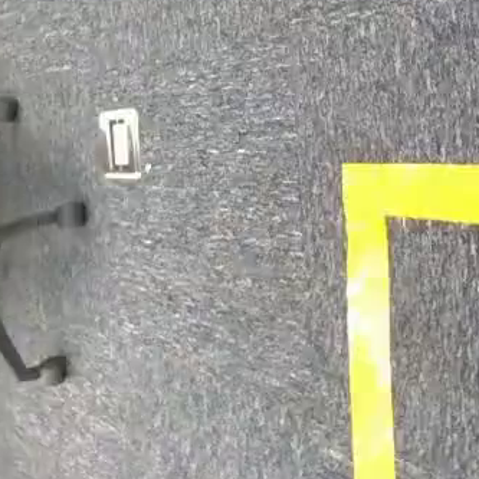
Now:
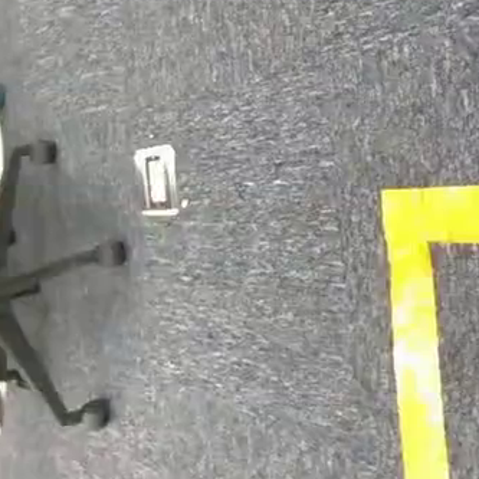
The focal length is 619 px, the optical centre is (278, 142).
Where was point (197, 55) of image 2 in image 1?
[165, 20]
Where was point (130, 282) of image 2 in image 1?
[90, 243]
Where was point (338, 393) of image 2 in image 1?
[293, 356]
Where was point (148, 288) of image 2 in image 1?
[109, 249]
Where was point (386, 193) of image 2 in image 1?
[347, 167]
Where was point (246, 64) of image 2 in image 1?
[214, 32]
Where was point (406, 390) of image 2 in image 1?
[357, 355]
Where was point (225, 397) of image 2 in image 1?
[182, 357]
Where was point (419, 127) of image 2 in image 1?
[381, 104]
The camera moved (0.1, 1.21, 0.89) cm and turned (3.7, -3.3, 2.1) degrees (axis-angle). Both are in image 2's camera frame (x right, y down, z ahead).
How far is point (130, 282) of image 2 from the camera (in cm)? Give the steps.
Match in image 1: (90, 243)
Lens distortion: small
With the camera's turn undone = (90, 243) rotated by (-3.7, 3.3, -2.1) degrees = (131, 289)
Disparity in y = 289 − 282 = 7 px, too small to triangulate
Depth by eye ≈ 95.7 cm
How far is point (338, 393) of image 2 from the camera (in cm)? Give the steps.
Match in image 1: (293, 356)
Lens distortion: small
With the camera's turn undone = (293, 356) rotated by (-3.7, 3.3, -2.1) degrees = (338, 401)
Disparity in y = 401 − 393 = 8 px, too small to triangulate
Depth by eye ≈ 69.3 cm
